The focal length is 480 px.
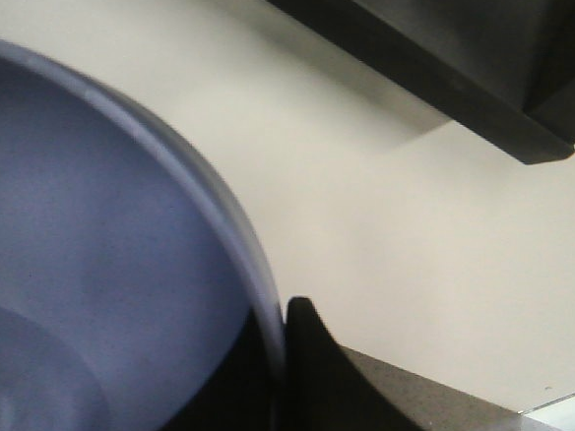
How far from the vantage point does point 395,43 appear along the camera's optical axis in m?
0.21

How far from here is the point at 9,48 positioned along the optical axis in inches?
4.03

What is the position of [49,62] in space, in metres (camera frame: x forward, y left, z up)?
(0.104, 0.051, 0.033)

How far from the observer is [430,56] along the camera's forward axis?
213 mm

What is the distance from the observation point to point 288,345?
9.5cm

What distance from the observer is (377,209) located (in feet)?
1.29

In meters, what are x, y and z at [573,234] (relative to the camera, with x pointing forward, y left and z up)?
(0.417, -0.244, -0.016)

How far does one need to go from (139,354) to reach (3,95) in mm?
79

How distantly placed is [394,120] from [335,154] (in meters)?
0.05

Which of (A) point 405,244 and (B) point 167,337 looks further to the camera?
(A) point 405,244

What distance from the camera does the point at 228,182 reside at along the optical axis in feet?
1.22

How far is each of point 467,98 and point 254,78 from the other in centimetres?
13.4

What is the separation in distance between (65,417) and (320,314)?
378 mm

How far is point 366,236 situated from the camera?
41.8 centimetres

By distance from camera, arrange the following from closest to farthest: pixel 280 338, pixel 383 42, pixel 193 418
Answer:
pixel 193 418 < pixel 280 338 < pixel 383 42

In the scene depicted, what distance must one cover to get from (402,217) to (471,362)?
0.29m

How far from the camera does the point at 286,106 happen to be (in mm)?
318

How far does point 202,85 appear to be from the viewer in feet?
1.00

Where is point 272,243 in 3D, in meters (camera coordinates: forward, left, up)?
(0.426, 0.014, -0.025)

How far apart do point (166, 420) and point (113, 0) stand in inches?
8.92

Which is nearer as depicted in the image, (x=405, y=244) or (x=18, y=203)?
(x=18, y=203)

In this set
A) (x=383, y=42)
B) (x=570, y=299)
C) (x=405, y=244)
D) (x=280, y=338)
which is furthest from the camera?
(x=570, y=299)

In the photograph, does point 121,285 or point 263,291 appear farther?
point 121,285
